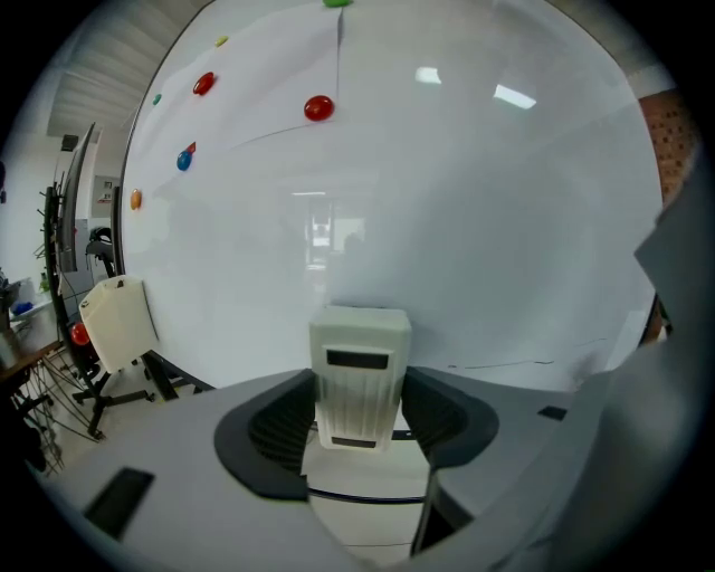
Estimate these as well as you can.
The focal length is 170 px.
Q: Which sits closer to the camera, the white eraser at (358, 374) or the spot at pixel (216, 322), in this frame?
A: That's the white eraser at (358, 374).
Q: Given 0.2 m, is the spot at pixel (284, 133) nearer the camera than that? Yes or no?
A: Yes.
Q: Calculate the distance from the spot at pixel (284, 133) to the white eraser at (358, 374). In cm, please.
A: Best guess: 18 cm.
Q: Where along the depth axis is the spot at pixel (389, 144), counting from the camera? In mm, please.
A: The camera is 99 mm from the spot at pixel (389, 144).
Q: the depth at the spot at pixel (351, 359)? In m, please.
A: 0.08 m.
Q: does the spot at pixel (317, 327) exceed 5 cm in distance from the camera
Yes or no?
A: Yes.
